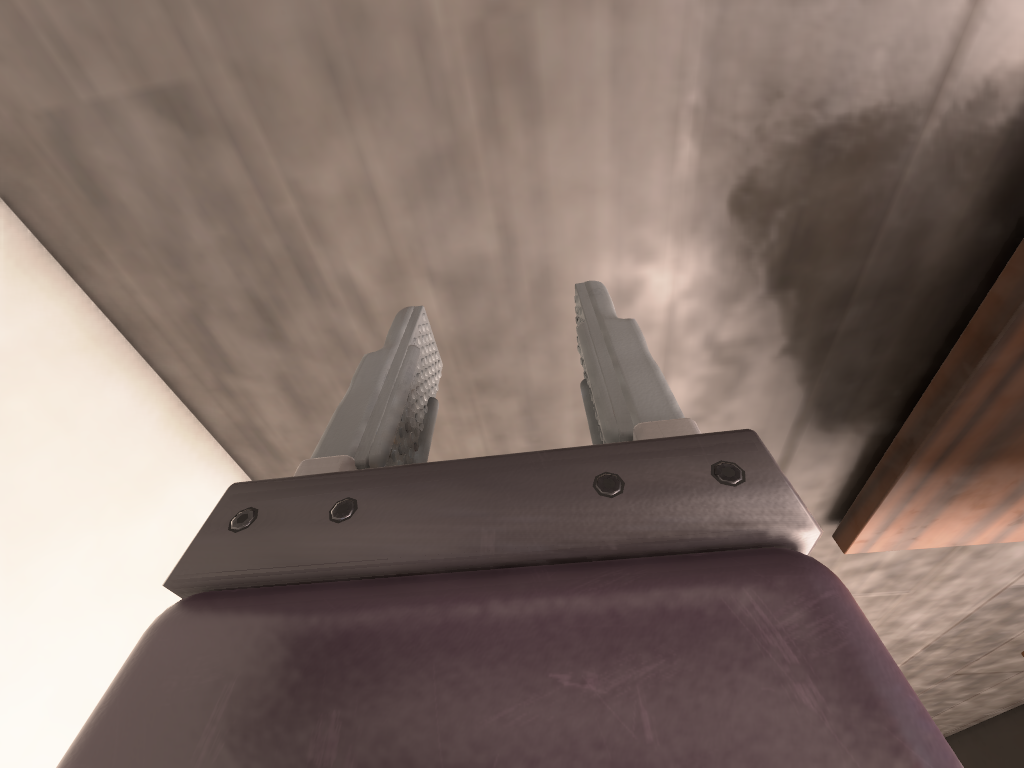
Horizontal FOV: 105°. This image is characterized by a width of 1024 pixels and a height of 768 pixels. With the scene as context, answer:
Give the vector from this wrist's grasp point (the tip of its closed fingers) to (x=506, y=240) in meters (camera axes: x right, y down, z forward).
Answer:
(-0.001, -0.080, 0.130)

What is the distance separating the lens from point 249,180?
0.258 meters

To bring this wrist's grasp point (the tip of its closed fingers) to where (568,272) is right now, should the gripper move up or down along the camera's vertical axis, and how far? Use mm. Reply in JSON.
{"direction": "up", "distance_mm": 62}

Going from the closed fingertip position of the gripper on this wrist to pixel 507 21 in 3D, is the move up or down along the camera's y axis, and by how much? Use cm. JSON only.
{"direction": "up", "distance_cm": 17.1}

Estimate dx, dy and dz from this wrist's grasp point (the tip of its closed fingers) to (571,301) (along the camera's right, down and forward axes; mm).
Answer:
(50, -43, 159)

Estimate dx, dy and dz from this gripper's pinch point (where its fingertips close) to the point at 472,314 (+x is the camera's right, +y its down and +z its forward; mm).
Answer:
(-29, -34, 166)

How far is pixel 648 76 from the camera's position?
0.224 metres

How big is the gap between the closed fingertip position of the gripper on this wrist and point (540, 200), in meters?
0.153

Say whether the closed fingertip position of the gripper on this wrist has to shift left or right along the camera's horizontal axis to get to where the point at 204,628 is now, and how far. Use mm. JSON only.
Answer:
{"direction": "left", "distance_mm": 38}

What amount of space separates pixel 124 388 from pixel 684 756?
1.454 feet

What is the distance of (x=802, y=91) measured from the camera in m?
0.229

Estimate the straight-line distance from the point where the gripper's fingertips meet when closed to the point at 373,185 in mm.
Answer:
176

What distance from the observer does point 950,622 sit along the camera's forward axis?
0.696 m

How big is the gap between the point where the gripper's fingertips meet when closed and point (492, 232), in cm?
15.2

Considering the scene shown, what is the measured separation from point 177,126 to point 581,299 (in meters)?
0.281

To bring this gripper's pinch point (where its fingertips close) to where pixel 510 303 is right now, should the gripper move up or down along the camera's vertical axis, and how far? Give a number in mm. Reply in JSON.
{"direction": "up", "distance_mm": 42}

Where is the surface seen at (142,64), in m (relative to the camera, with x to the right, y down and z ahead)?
(-0.207, -0.179, 0.221)

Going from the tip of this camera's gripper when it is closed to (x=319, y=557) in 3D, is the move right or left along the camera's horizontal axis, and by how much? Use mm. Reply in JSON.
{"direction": "left", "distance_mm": 26}

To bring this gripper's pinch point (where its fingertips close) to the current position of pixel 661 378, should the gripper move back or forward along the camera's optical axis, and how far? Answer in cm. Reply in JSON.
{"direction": "back", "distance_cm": 5.9}
